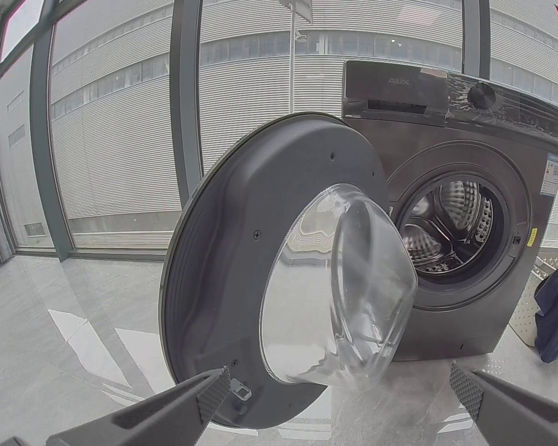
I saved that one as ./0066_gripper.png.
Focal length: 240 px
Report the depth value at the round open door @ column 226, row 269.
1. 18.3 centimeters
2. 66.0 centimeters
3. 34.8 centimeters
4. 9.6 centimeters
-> 1
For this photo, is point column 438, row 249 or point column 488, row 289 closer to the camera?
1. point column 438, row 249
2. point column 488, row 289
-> 2
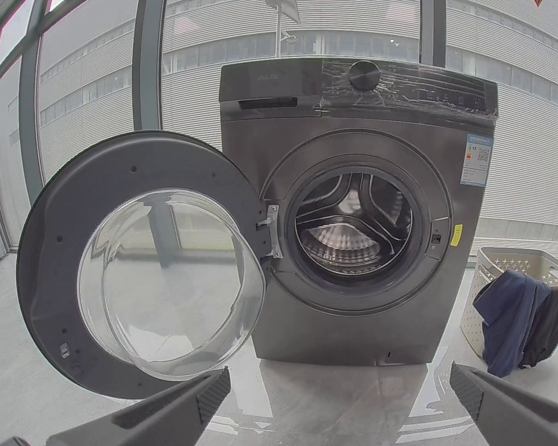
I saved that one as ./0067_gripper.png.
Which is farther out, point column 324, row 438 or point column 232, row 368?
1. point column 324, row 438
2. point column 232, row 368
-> 2
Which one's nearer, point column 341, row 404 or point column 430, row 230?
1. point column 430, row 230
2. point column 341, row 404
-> 1
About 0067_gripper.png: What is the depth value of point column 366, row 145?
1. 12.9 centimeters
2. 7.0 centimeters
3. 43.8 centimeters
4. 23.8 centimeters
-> 3
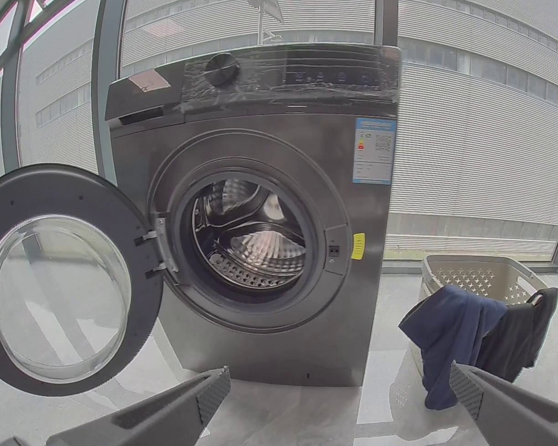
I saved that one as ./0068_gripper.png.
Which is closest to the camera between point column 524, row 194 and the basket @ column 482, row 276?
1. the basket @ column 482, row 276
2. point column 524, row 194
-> 1
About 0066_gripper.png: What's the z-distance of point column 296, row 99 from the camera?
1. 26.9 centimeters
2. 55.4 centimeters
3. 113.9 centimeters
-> 3
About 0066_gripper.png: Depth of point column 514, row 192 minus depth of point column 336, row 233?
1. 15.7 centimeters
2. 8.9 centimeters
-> 1
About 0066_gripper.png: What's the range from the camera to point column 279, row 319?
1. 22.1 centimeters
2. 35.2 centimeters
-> 1
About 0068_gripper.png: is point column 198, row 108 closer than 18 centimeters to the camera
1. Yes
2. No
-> 2
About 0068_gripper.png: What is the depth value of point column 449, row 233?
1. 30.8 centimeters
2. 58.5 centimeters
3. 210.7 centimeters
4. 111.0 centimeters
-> 4
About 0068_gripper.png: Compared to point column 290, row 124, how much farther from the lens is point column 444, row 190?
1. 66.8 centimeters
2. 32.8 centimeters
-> 1
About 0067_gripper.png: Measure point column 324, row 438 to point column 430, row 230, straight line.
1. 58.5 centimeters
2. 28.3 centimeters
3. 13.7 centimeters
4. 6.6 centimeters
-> 1
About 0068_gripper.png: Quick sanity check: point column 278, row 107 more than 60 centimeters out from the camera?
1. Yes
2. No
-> 2
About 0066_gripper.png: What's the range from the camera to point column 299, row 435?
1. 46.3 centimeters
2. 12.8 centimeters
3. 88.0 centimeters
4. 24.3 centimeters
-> 1
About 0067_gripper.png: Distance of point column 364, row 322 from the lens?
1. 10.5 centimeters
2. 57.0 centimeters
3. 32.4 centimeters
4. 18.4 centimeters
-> 2
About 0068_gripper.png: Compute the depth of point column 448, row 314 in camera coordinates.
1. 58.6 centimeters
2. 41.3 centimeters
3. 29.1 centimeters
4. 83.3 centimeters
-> 2
